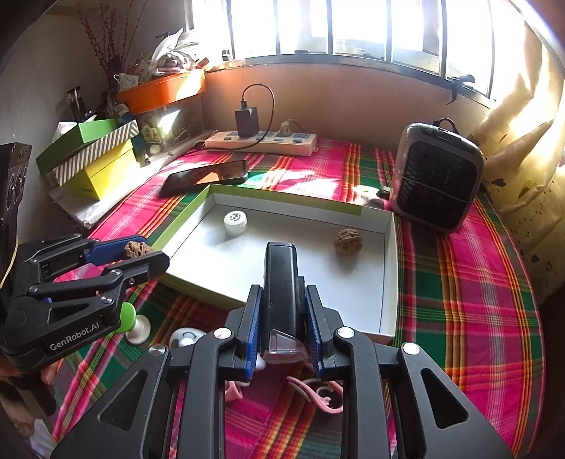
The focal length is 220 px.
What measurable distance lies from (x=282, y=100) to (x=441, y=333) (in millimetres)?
589

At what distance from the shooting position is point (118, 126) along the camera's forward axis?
15.72 inches

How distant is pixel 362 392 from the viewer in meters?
0.048

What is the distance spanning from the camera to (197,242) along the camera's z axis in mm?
255

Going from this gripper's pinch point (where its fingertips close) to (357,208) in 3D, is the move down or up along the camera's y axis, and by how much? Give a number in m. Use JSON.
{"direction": "up", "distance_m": 0.069}

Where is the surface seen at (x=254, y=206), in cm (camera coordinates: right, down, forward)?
(-3.5, -4.1, 28.6)

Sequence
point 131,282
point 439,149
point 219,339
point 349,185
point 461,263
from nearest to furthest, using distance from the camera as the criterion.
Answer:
point 219,339 → point 131,282 → point 439,149 → point 461,263 → point 349,185

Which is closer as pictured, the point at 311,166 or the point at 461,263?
the point at 461,263

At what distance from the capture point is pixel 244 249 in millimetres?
243

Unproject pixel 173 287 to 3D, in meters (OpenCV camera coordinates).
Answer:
(-0.112, 0.053, 0.204)

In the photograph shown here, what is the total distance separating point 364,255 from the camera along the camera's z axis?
22.7cm

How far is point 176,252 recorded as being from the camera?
0.244 m

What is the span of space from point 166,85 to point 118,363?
0.563 metres

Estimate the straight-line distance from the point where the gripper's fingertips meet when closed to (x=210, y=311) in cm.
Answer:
9.8

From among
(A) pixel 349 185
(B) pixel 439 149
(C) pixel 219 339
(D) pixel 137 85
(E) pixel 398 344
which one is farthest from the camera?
(D) pixel 137 85

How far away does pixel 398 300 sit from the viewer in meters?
0.187

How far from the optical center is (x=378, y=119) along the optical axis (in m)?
0.432

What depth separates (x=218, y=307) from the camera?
190 mm

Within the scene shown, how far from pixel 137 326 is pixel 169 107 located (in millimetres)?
536

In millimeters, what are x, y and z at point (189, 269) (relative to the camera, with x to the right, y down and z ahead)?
(-102, 36, 225)

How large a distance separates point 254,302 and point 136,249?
10.3 centimetres

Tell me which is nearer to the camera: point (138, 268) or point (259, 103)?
point (138, 268)

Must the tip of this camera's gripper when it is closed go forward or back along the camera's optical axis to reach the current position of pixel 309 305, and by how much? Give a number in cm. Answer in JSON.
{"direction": "back", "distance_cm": 3.0}

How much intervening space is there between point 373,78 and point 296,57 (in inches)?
7.69

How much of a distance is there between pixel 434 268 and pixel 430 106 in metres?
0.398

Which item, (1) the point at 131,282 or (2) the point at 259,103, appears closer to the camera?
(1) the point at 131,282

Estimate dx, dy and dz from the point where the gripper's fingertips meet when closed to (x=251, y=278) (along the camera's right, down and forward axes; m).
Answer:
(-0.030, 0.005, 0.086)
